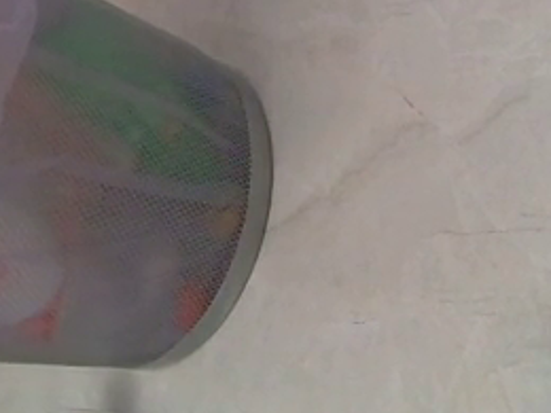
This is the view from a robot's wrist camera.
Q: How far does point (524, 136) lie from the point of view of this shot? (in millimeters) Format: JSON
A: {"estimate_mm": 380}
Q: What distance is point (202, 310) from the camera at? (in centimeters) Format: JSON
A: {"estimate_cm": 48.7}
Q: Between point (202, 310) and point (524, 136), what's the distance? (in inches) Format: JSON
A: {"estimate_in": 8.2}
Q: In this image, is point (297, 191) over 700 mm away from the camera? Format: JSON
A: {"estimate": false}
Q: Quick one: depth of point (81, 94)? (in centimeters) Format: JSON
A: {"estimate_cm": 39.8}
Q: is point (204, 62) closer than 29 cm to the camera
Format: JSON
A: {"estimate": false}
